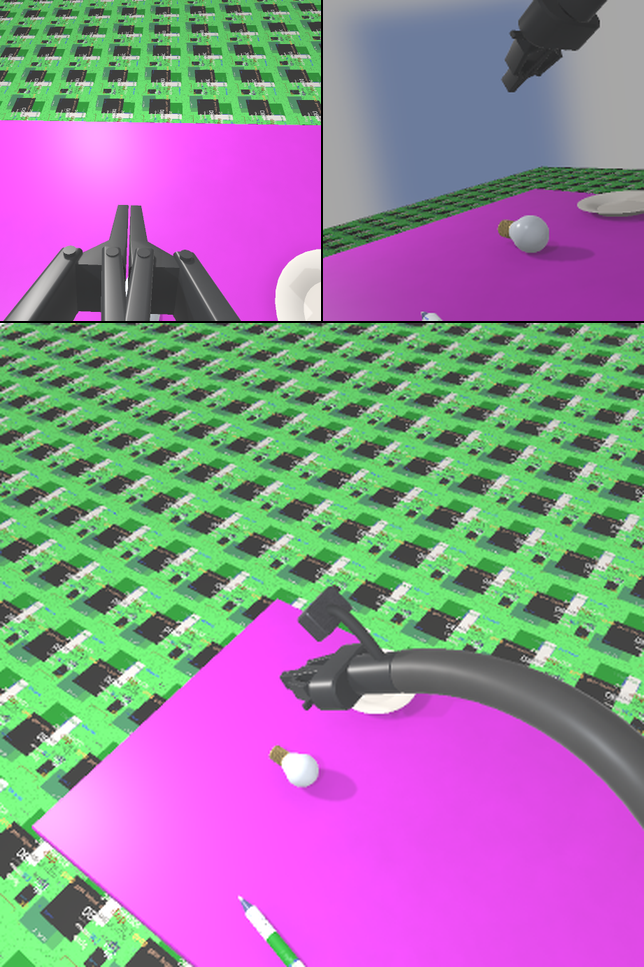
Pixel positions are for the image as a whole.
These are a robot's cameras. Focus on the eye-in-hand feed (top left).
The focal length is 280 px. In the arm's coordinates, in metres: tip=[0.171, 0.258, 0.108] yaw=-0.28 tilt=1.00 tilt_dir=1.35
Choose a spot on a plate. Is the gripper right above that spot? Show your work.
Plate: pixel (318, 290)
Where the gripper would land, going straight down: (141, 295)
Error right in the image ≈ 0.194 m
Error up in the image ≈ 0.017 m
Image right, in the arm's axes = (cos(yaw), sin(yaw)) = (cos(-0.28), sin(-0.28)) = (0.961, -0.276)
Image up, in the arm's axes = (-sin(yaw), cos(yaw)) = (0.276, 0.961)
Move = error right · image right + error up · image up = 0.194 · (0.961, -0.276) + 0.017 · (0.276, 0.961) = (0.191, -0.037) m
Target = tip + move = (0.171, 0.258) + (0.191, -0.037) = (0.362, 0.221) m
Length of the move = √(0.191² + (-0.037)²) = 0.195 m
Lined up (within 0.02 m)? 0.195 ≥ 0.02, so no
